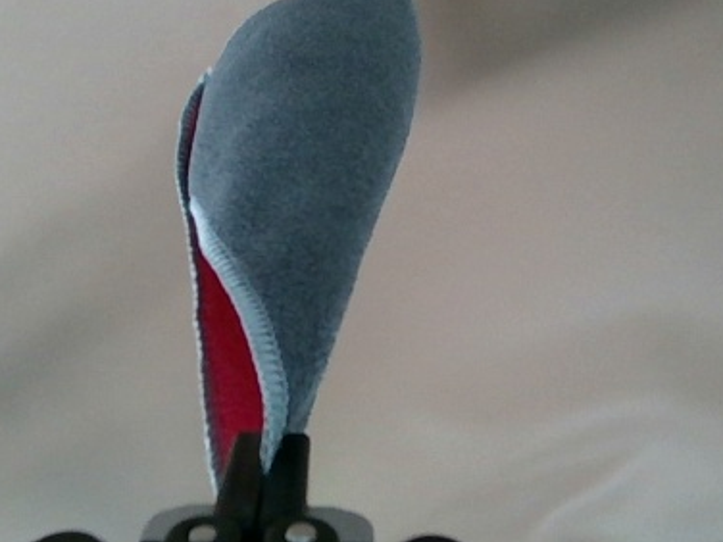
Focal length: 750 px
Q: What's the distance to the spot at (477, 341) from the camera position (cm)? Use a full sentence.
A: In camera coordinates, the spot at (477, 341) has a depth of 62.7 cm.
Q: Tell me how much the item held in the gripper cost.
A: Can't tell its price from the photo.
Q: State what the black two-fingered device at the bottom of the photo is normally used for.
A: Gripping and holding objects.
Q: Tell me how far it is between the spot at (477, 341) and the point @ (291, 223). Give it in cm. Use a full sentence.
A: The spot at (477, 341) and the point @ (291, 223) sit about 48.2 cm from each other.
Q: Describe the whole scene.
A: A black gripper at the bottom of the view is pinching a folded piece of fabric that is grey-blue on the outside and red on the inside, with light stitching along its edge. Behind it is a plain, pale beige background with soft shadows and some faint folds at the lower right.
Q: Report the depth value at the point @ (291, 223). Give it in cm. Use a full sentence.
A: From where the picture was taken, the point @ (291, 223) is about 16.2 cm away.
